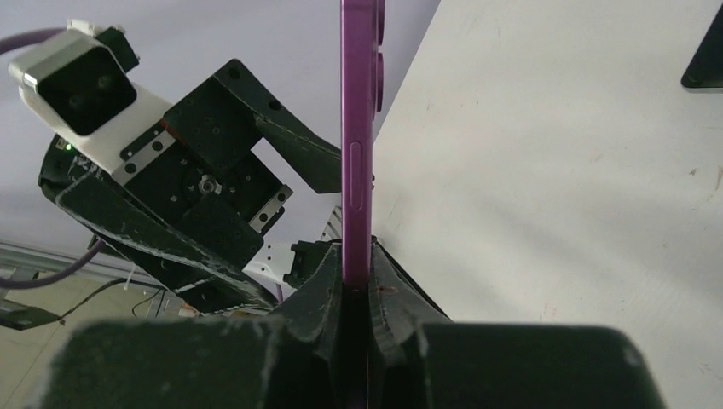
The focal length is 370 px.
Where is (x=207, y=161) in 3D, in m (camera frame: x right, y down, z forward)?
(-0.097, -0.029, 0.230)

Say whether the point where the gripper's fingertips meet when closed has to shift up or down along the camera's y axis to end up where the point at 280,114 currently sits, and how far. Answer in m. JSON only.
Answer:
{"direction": "up", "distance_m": 0.075}

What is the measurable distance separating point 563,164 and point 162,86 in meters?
0.695

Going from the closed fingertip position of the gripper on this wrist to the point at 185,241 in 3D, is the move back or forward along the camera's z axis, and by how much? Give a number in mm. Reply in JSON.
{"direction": "forward", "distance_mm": 33}

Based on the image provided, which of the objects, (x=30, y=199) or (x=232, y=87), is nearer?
(x=232, y=87)

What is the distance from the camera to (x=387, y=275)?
106mm

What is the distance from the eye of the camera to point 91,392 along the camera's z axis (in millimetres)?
30

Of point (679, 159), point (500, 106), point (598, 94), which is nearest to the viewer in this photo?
point (679, 159)

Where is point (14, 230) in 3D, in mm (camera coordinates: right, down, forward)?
(-661, 43, 692)

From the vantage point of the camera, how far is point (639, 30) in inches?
14.08

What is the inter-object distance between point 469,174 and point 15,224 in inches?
32.55

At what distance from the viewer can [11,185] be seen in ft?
2.192

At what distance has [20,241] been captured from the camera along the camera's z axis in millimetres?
701

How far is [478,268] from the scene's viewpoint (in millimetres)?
433

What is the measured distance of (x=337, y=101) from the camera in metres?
0.801

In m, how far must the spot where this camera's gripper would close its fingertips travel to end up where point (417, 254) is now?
0.409

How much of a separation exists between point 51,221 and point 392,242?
659 mm

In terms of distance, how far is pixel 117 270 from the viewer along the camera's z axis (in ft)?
2.485

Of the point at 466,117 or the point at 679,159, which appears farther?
the point at 466,117

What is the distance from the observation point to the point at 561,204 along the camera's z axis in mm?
366

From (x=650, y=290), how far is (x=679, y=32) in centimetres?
23.0

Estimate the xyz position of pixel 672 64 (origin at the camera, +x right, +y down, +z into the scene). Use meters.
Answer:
(0.272, -0.126, 0.319)

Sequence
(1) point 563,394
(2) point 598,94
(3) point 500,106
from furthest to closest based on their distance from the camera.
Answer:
(3) point 500,106
(2) point 598,94
(1) point 563,394

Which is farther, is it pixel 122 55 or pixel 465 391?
pixel 122 55

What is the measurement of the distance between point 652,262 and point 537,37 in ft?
1.097

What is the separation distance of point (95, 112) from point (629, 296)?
39.1cm

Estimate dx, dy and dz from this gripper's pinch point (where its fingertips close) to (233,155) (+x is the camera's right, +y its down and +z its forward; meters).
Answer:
(-0.082, -0.052, 0.089)
